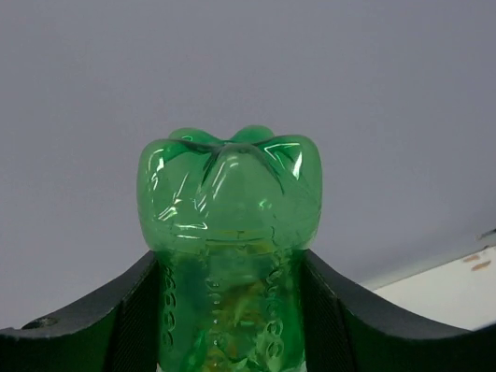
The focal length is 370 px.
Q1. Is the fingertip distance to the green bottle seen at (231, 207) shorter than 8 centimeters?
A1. yes

